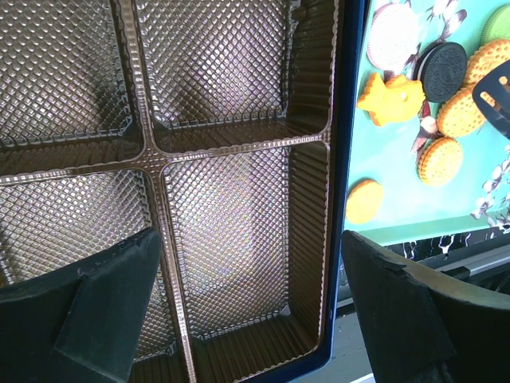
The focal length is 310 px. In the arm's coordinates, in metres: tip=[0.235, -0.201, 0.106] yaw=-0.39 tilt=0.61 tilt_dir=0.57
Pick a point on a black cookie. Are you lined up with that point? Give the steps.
Black cookie: at (441, 68)
Going straight down, the gripper lands at: (212, 185)
Offset right in the image ~ 0.188 m
Offset up in the image ~ 0.078 m
Image right, in the arm's axes = (cos(yaw), sin(yaw)) = (cos(-0.39), sin(-0.39)) = (0.925, -0.380)
Image up, in the arm's axes = (-sin(yaw), cos(yaw)) = (0.380, 0.925)
Move = offset right * image right + offset up * image up = 0.188 * (0.925, -0.380) + 0.078 * (0.380, 0.925) = (0.204, 0.001) m
Goal = tip + move = (0.235, -0.201) + (0.204, 0.001) = (0.439, -0.200) m
Length of the move = sqrt(0.204**2 + 0.001**2) = 0.204 m
Lined up (within 0.02 m)? 0.204 >= 0.02, so no
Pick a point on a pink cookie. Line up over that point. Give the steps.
Pink cookie: at (395, 29)
Going straight down, the gripper lands at: (212, 185)
Offset right in the image ~ 0.142 m
Offset up in the image ~ 0.104 m
Image right, in the arm's axes = (cos(yaw), sin(yaw)) = (cos(-0.39), sin(-0.39)) = (0.925, -0.380)
Image up, in the arm's axes = (-sin(yaw), cos(yaw)) = (0.380, 0.925)
Move = offset right * image right + offset up * image up = 0.142 * (0.925, -0.380) + 0.104 * (0.380, 0.925) = (0.171, 0.042) m
Goal = tip + move = (0.235, -0.201) + (0.171, 0.042) = (0.406, -0.159) m
Length of the move = sqrt(0.171**2 + 0.042**2) = 0.176 m
Lined up before the move (within 0.02 m)? 0.176 >= 0.02, so no
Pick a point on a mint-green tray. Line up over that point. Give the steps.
Mint-green tray: at (417, 211)
Going straight down, the gripper lands at: (212, 185)
Offset right in the image ~ 0.222 m
Offset up in the image ~ -0.060 m
Image right, in the arm's axes = (cos(yaw), sin(yaw)) = (cos(-0.39), sin(-0.39)) = (0.925, -0.380)
Image up, in the arm's axes = (-sin(yaw), cos(yaw)) = (0.380, 0.925)
Move = offset right * image right + offset up * image up = 0.222 * (0.925, -0.380) + (-0.060) * (0.380, 0.925) = (0.183, -0.140) m
Goal = tip + move = (0.235, -0.201) + (0.183, -0.140) = (0.418, -0.341) m
Length of the move = sqrt(0.183**2 + (-0.140)**2) = 0.230 m
Lined up before the move (within 0.02 m)? 0.230 >= 0.02, so no
